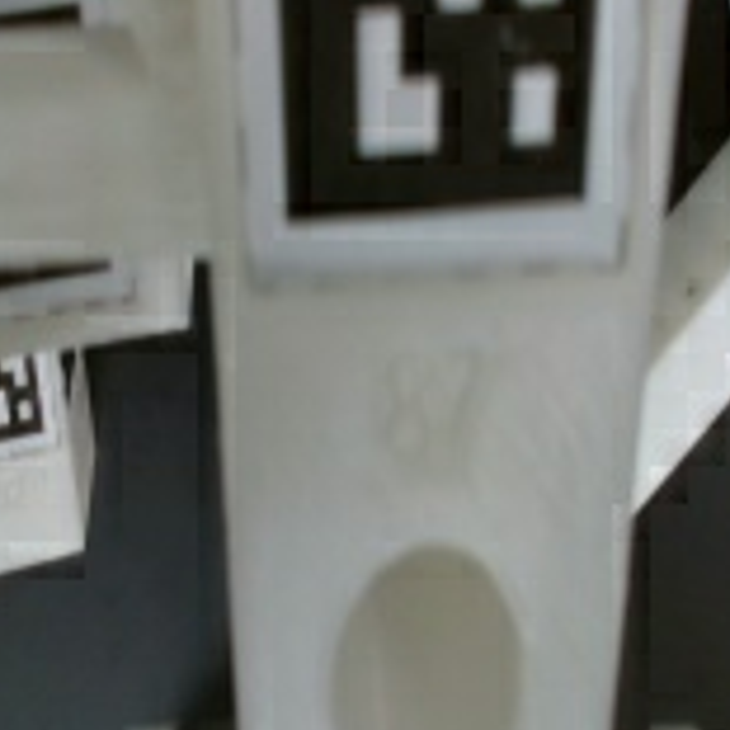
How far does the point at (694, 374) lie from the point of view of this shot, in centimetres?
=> It's 21.4 cm away.
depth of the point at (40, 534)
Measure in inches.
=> Roughly 6.5 in.
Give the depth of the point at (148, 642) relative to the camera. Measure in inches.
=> 9.1 in.
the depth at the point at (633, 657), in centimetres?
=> Roughly 26.4 cm from the viewpoint.
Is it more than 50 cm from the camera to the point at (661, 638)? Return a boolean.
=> false
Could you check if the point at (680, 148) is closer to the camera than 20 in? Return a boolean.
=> true
